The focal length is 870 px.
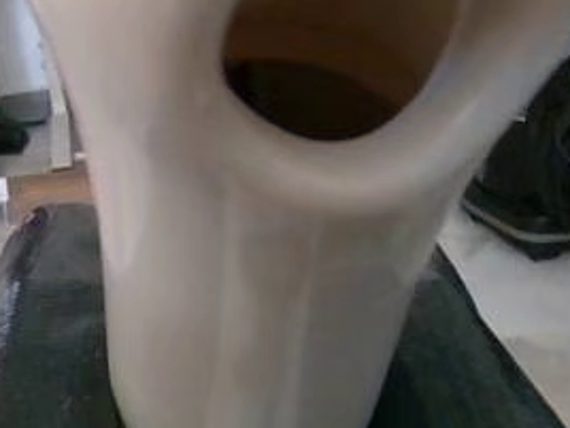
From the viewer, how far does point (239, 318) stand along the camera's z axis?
0.056 meters

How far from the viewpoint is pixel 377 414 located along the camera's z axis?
0.231 feet

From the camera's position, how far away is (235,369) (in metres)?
0.058

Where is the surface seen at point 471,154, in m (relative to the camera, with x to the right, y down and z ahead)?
(0.012, -0.004, 0.061)

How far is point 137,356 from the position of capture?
0.060 meters

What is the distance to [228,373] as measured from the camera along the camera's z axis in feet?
0.191

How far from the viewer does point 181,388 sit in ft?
0.196

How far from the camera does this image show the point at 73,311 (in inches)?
2.72

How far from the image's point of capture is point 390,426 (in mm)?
69

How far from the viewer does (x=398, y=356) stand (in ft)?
0.239
